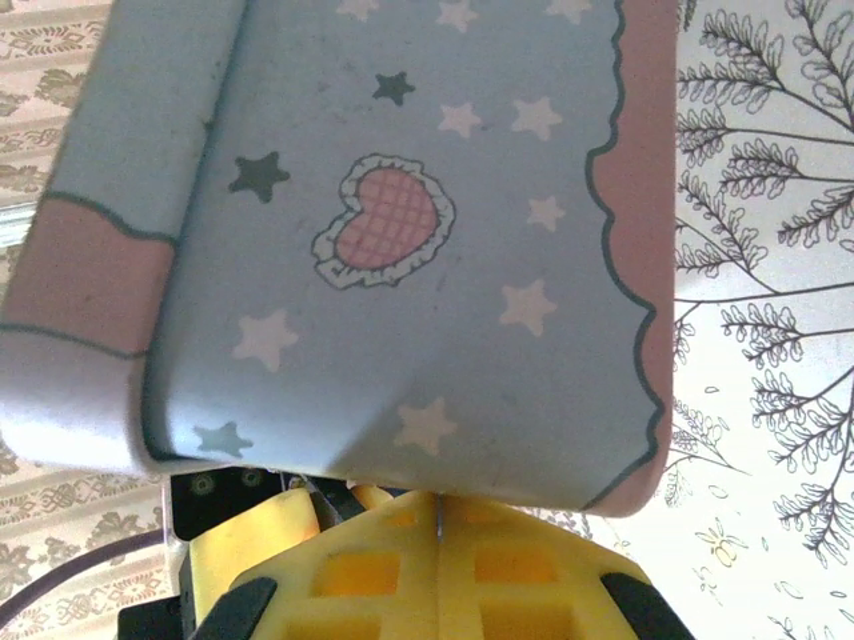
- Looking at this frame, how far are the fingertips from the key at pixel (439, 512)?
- 14 millimetres
